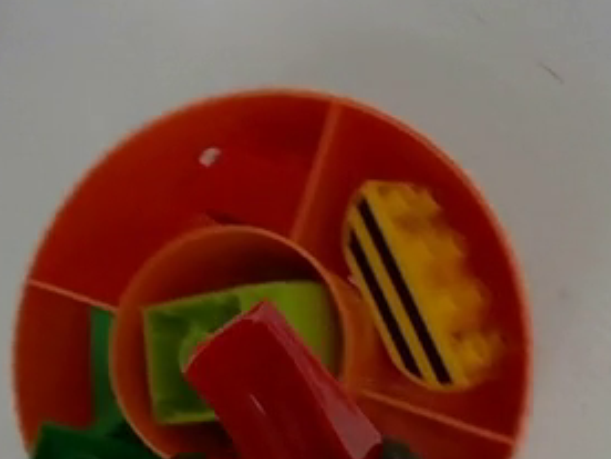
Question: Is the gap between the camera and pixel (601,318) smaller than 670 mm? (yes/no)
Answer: yes

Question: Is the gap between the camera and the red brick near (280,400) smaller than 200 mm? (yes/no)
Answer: yes

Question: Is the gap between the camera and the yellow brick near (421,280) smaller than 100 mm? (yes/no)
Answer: no

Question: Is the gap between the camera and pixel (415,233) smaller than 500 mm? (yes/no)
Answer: yes

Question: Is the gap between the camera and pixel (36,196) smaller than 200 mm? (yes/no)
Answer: no

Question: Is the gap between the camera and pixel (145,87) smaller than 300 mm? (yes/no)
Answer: no

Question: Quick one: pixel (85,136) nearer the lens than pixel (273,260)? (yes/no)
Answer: no

